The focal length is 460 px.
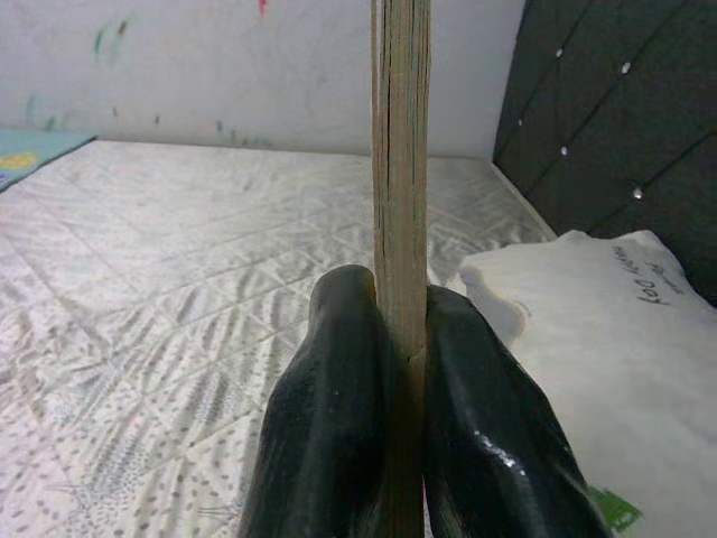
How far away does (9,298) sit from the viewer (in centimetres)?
68.9

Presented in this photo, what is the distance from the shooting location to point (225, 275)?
779 mm

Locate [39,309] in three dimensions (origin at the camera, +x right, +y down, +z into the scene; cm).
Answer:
(-48.0, 6.1, 67.2)

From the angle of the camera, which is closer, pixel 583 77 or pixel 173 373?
pixel 173 373

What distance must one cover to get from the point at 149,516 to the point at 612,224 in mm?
806

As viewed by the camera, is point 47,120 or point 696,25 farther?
point 47,120

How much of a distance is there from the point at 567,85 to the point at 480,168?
0.376 m

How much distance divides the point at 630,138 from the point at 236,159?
0.950 meters

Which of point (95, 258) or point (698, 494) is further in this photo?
point (95, 258)

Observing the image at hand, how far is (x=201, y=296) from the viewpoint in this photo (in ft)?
2.367

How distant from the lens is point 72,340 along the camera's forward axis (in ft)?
2.035

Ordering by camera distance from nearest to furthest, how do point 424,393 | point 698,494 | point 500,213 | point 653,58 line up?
point 424,393 → point 698,494 → point 653,58 → point 500,213

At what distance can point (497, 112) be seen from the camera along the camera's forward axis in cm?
132.2

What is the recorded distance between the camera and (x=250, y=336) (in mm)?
649

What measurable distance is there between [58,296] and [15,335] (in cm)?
9.3

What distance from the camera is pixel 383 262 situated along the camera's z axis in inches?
3.29

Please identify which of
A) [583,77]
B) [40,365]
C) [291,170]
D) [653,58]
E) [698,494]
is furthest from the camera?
[291,170]

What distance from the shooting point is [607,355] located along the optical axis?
1.402 feet

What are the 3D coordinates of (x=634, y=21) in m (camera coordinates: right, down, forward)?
(0.453, -0.413, 0.758)

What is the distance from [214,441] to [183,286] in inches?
12.57

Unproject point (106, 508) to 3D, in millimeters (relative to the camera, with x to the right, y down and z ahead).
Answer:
(-243, 227, 430)

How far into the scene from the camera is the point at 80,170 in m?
1.134

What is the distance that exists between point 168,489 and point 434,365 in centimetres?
47.4
